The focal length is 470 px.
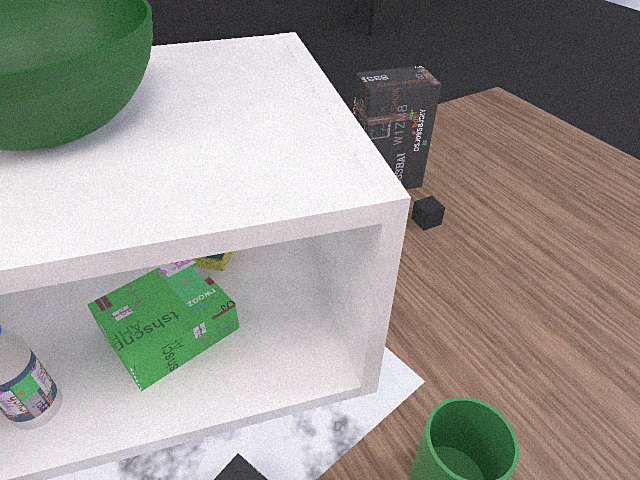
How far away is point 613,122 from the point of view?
8.417 feet

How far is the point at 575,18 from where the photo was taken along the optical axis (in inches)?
151.11

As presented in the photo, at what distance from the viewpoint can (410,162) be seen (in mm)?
690

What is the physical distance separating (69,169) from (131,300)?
0.619 feet

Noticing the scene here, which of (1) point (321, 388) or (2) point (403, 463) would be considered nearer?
(2) point (403, 463)

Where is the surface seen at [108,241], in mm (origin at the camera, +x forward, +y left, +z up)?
(273, 123, -1)

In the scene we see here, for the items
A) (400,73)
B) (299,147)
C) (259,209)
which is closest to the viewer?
(259,209)

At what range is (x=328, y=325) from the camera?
510 mm

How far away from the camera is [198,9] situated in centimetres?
298.9

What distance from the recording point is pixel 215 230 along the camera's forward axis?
0.28m

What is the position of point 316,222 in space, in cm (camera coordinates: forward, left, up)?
(29.7, 0.2, 1.1)

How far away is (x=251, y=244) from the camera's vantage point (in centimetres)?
29.4

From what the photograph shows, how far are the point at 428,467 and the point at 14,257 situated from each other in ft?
1.03

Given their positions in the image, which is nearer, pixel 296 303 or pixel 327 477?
pixel 327 477

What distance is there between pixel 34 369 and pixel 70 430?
0.226 ft

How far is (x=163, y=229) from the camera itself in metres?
0.28

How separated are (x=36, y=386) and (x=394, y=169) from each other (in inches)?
20.09
